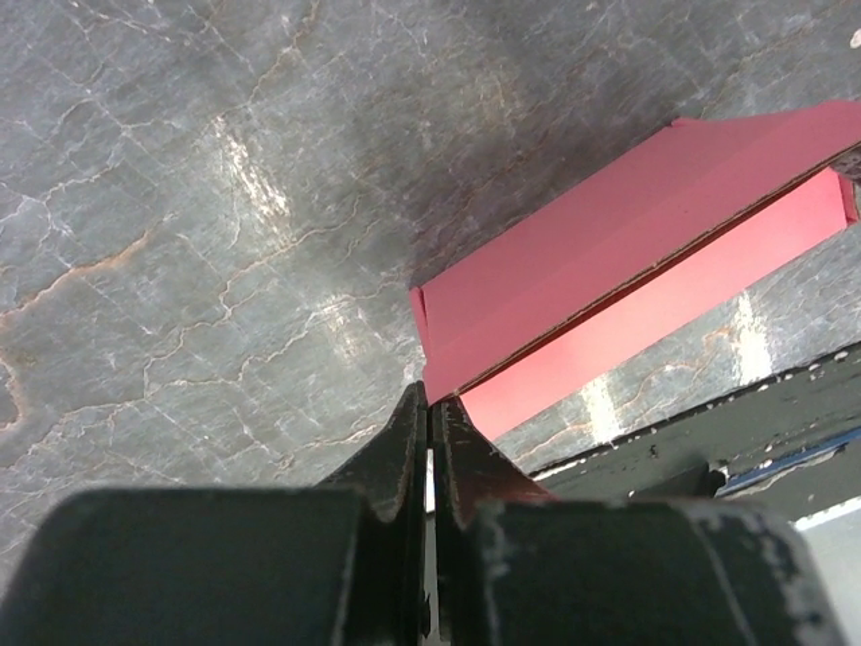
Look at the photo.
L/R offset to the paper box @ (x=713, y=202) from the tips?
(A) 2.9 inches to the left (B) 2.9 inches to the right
B
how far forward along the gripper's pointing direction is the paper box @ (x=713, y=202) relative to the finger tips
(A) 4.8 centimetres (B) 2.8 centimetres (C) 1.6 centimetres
B
